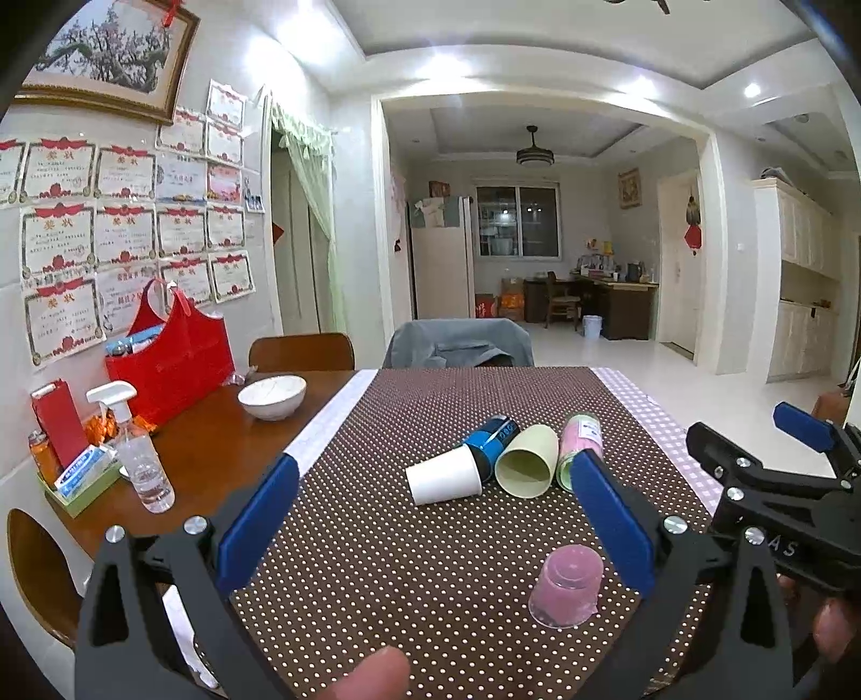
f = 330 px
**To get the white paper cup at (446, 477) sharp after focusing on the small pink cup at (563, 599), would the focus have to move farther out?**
Yes.

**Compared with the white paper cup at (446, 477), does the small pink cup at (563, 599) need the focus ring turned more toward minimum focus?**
Yes.

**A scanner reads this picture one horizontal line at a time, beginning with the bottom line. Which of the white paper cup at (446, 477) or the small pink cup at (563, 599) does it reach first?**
The small pink cup.

